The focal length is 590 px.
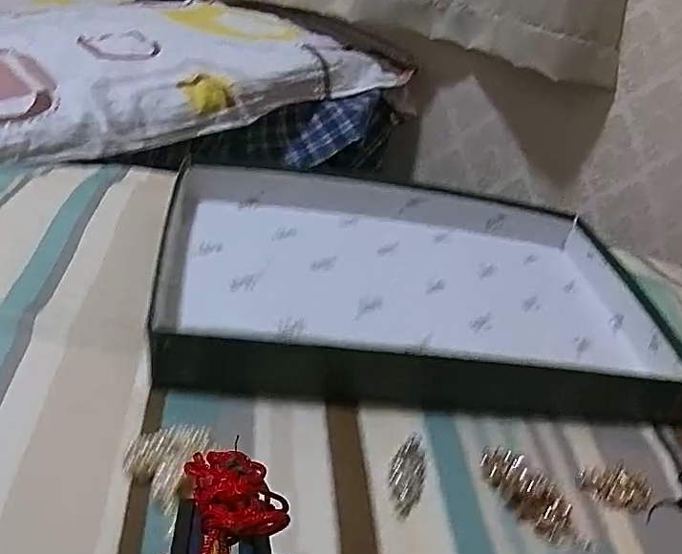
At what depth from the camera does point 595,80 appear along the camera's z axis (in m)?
0.862

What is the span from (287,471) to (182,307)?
0.403 feet

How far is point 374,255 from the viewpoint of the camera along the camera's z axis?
0.414m

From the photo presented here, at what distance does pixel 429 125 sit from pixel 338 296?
0.841 meters

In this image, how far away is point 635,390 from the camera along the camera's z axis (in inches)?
12.06

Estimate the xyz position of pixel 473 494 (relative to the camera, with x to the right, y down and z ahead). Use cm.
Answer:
(6.2, 9.4, 24.7)

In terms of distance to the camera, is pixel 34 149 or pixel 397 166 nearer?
pixel 34 149

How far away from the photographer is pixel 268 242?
0.400m

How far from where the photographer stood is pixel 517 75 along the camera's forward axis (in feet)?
3.214

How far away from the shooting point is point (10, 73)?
0.639 m

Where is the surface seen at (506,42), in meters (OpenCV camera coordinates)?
(0.287, -0.392, 0.901)

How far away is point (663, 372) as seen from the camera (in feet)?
1.177

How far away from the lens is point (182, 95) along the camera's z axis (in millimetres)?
749

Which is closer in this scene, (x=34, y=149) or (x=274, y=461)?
(x=274, y=461)

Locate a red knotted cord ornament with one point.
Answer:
(237, 499)

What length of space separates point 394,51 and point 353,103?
22.3 centimetres

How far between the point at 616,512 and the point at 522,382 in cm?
8.4

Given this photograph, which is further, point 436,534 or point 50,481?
point 436,534
